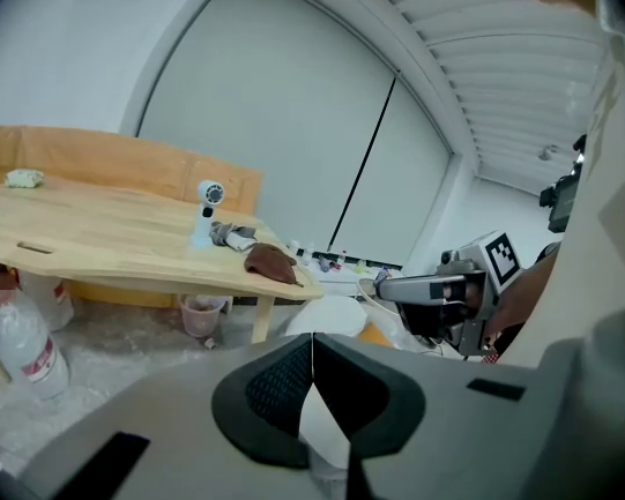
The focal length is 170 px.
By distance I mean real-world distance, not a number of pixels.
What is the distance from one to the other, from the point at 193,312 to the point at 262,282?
2.292ft

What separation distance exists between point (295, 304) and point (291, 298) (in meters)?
1.26

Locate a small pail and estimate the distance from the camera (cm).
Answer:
(201, 314), 81.5 cm

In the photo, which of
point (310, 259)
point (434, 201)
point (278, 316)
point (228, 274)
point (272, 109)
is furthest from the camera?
point (434, 201)

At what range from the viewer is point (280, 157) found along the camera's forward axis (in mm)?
1181

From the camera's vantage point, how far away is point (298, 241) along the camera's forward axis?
1.54 meters

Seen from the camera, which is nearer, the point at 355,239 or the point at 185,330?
the point at 185,330

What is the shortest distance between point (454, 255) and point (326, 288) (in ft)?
4.53

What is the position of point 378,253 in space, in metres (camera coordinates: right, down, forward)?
(0.854, 0.045, 2.185)

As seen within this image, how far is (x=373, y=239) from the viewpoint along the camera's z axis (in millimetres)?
2022

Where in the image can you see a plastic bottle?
(22, 341)

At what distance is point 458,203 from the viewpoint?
2.54 metres

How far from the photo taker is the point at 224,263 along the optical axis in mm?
400

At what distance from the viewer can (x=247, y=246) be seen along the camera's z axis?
0.50 metres

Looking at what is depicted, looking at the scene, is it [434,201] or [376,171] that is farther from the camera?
[434,201]

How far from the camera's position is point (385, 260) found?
2336mm

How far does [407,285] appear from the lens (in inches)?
6.89

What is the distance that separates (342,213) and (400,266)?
1.59m

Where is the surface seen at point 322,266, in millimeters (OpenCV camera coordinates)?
(98, 152, 1623)
